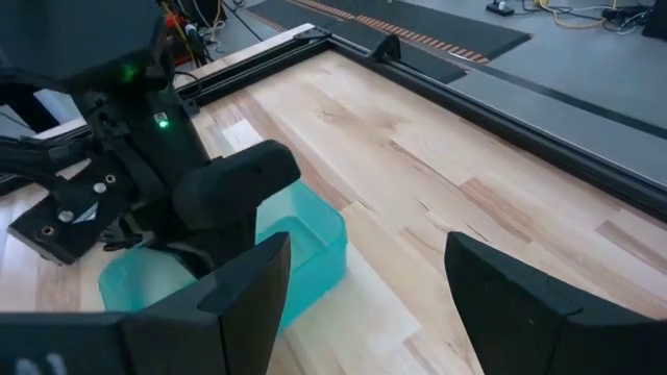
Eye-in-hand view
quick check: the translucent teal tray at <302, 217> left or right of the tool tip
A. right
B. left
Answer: B. left
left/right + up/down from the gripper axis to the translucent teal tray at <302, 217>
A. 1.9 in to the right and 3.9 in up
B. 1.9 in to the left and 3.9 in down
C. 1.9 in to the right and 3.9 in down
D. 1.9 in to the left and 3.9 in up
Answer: B. 1.9 in to the left and 3.9 in down
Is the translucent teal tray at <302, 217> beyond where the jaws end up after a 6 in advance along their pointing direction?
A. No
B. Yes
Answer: B. Yes
